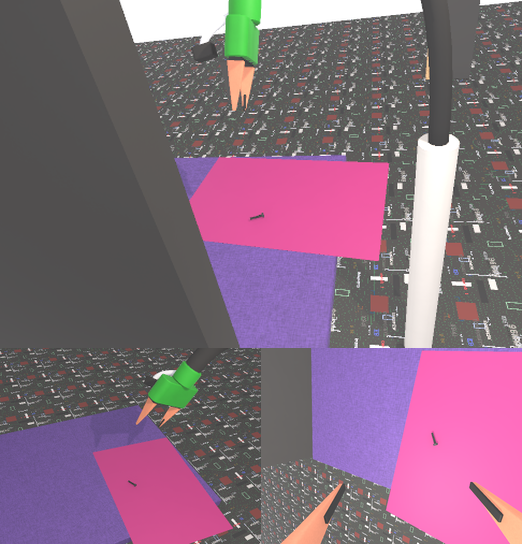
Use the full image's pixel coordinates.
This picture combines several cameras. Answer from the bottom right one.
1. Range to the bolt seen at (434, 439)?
Maybe 0.319 metres.
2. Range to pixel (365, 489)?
Maybe 1.571 metres.
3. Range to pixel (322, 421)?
Maybe 0.495 metres.
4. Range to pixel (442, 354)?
Maybe 0.290 metres.
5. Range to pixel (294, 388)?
Maybe 0.490 metres.
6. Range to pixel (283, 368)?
Maybe 0.451 metres.
